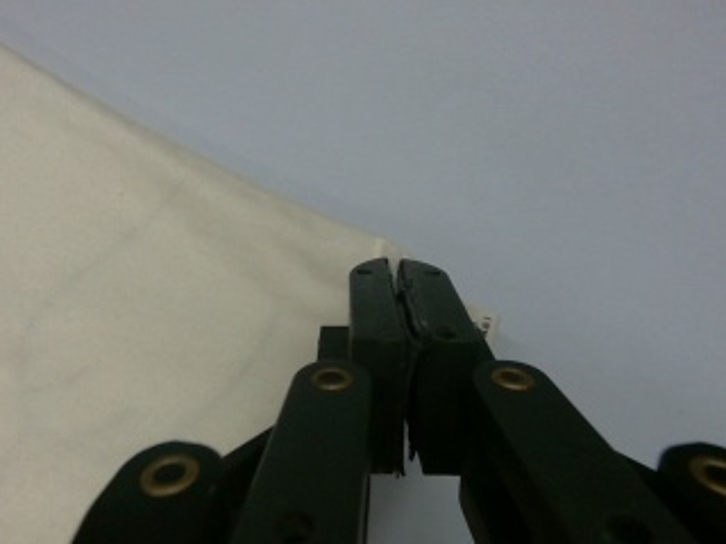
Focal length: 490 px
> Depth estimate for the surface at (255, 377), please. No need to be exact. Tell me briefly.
Around 11 centimeters.
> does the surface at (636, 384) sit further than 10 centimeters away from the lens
Yep
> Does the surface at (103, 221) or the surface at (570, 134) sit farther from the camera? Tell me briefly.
The surface at (570, 134) is more distant.
